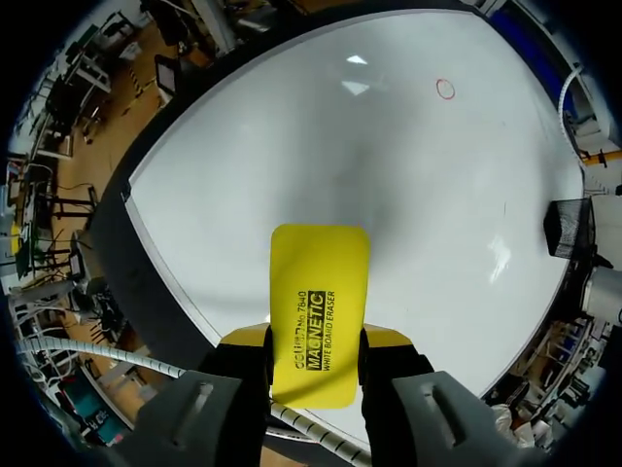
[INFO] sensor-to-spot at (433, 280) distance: 17 cm
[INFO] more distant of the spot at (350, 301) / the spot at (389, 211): the spot at (389, 211)
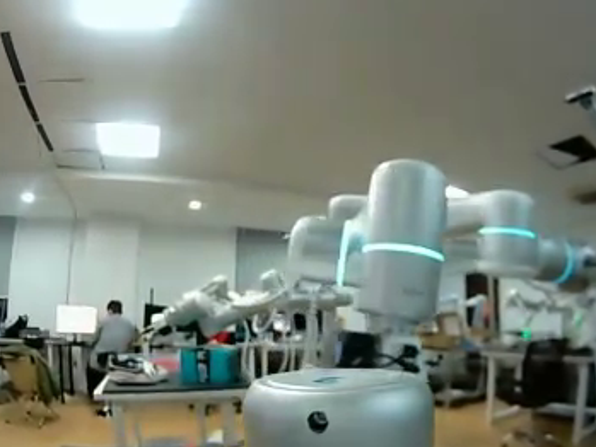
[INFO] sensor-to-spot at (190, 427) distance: 268 cm
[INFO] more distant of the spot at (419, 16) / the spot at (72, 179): the spot at (72, 179)
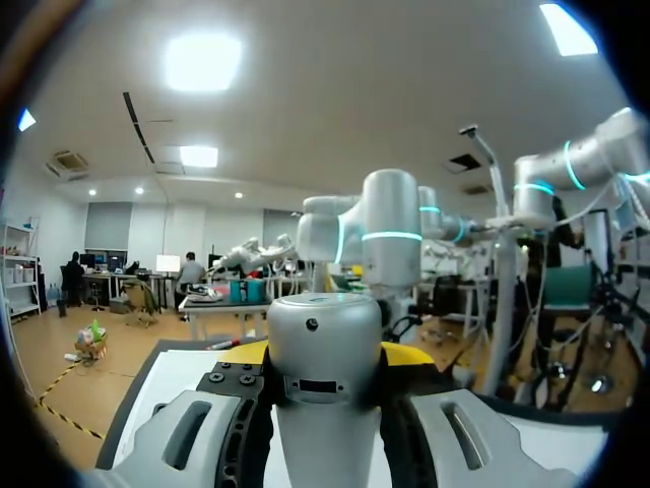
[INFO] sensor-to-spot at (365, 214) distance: 34 cm
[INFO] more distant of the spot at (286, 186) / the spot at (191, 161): the spot at (286, 186)
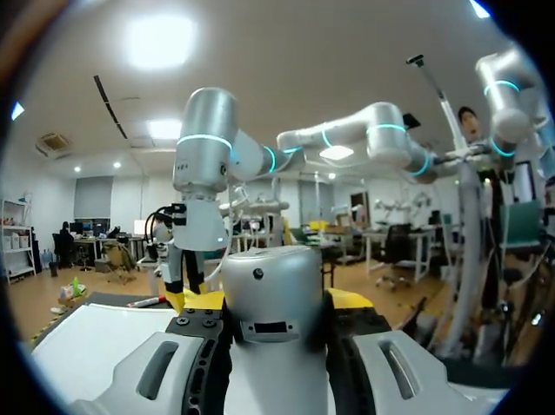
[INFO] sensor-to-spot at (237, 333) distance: 7 cm
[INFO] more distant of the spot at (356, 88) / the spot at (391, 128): the spot at (356, 88)
